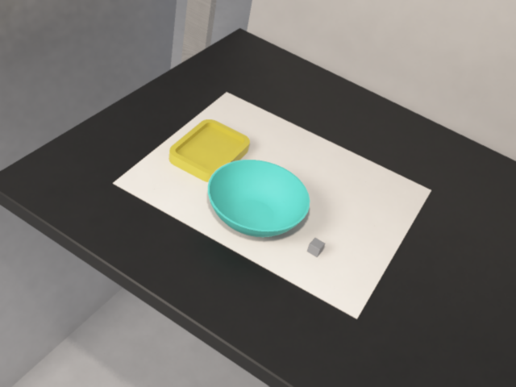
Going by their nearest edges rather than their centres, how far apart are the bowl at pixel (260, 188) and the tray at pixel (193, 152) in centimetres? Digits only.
2.4
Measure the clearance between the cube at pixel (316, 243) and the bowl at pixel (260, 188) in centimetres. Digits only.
3.2
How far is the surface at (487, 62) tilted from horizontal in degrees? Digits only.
90
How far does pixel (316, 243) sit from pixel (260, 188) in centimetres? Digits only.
13.4
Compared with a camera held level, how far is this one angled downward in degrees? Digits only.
42
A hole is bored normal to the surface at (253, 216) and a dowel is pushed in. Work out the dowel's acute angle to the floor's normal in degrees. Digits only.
0
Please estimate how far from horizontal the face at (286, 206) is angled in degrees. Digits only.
41
